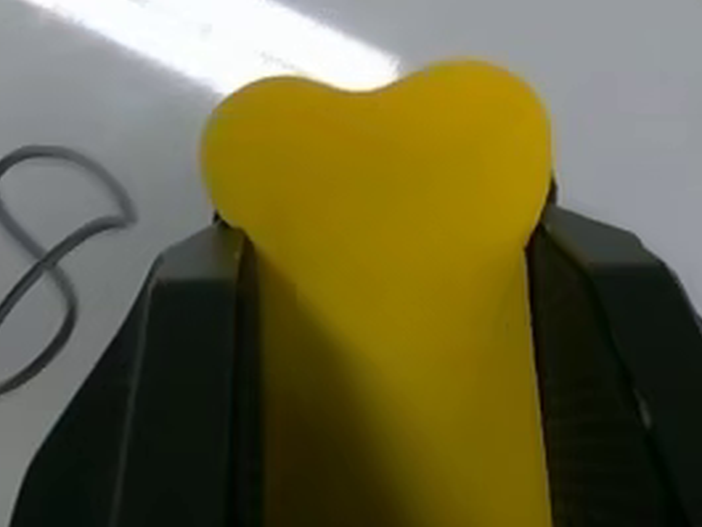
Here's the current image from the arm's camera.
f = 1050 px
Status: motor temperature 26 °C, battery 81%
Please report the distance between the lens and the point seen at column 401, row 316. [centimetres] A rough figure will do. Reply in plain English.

The camera sees the point seen at column 401, row 316 at a depth of 9cm.

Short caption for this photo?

Object between gripper jaws

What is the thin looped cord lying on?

A pale, shiny surface

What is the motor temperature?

The motor temperature is 26 °C.

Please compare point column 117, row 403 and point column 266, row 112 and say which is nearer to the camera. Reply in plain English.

Checking point column 117, row 403 against point column 266, row 112, the one with less depth is point column 117, row 403.

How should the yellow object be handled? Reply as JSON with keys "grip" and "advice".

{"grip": "gentle, from both sides", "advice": "keep it steady and avoid squeezing too hard"}

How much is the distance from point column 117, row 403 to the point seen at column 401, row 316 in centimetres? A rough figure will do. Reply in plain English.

The direct distance between point column 117, row 403 and the point seen at column 401, row 316 works out to 3cm.

